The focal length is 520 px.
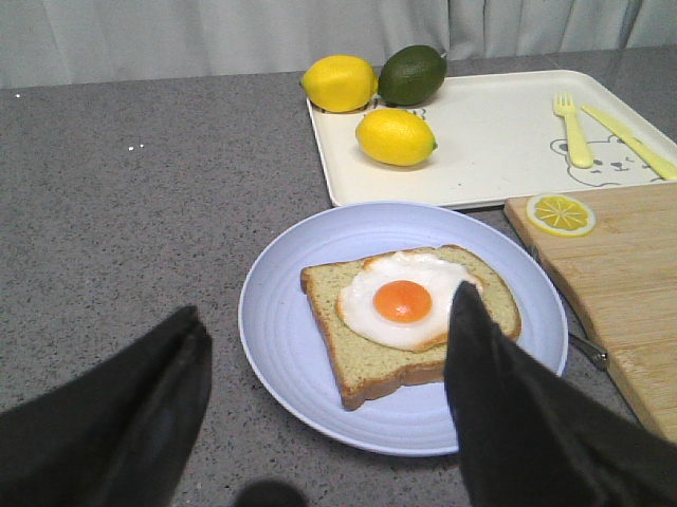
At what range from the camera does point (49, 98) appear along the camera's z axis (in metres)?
0.67

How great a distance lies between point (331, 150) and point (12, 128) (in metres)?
0.38

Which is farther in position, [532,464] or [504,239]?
[504,239]

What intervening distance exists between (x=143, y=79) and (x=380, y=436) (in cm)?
59.9

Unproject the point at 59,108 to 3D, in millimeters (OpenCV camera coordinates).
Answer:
(-349, -152, 653)

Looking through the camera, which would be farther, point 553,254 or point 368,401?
point 553,254

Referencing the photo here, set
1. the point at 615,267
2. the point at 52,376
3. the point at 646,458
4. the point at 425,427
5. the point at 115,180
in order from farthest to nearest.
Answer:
1. the point at 115,180
2. the point at 615,267
3. the point at 52,376
4. the point at 425,427
5. the point at 646,458

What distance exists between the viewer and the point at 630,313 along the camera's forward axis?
1.225ft

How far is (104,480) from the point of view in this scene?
7.2cm

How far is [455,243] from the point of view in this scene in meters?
0.43

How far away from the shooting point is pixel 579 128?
589 mm

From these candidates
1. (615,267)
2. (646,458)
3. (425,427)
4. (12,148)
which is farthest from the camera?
(12,148)

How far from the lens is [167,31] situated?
680 millimetres

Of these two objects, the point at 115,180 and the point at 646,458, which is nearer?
the point at 646,458

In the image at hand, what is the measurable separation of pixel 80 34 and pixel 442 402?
62.6cm

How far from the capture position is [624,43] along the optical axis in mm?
809

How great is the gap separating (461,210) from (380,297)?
0.553ft

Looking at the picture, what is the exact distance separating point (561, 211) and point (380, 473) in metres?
0.28

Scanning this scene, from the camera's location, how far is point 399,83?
2.024 feet

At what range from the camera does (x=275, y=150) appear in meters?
0.58

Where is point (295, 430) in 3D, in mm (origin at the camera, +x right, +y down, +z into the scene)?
(-27, 126, 327)

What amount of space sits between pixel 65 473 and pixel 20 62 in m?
0.76

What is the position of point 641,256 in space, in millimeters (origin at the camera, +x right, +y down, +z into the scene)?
(242, 21, 419)
